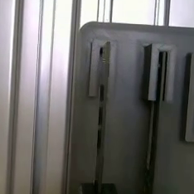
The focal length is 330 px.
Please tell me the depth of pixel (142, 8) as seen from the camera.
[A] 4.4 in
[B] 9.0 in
B
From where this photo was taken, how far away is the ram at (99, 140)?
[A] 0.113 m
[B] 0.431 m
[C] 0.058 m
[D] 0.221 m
D
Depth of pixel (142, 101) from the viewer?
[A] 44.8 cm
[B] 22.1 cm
B
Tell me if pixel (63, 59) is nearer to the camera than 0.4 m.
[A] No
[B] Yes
B
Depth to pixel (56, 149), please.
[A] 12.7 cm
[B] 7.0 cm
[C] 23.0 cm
C
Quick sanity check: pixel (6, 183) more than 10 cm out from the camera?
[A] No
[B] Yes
B
